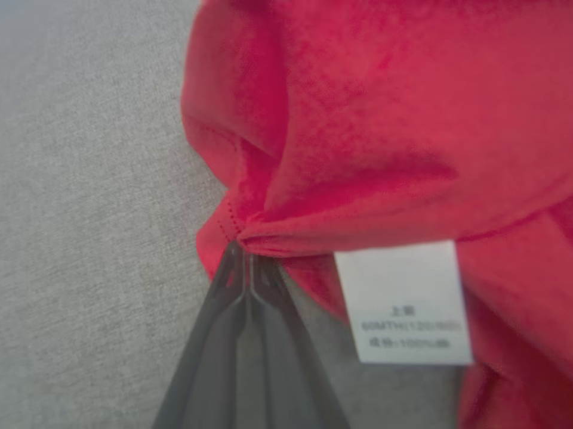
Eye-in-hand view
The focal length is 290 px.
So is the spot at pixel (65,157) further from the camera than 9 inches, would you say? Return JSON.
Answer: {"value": false}
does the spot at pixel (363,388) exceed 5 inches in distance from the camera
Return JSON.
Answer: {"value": false}
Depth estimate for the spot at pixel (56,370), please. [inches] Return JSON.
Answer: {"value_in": 3.5}
